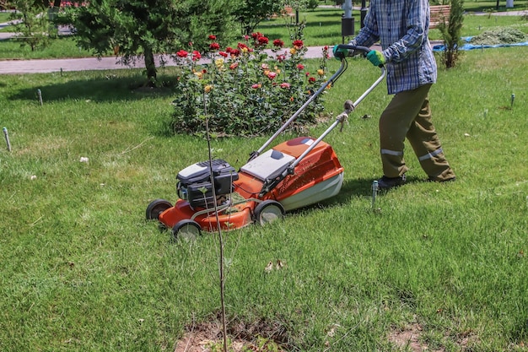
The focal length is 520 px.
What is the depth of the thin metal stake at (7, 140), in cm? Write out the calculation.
Opposite edges: (4, 126), (10, 151)
True size ≈ 30.7 cm
Apparent size = √((10 - 4)² + (151 - 126)²) = 26 px
Depth = focal length · true size / apparent size = 520 · 30.7 / 26 = 614.0 cm
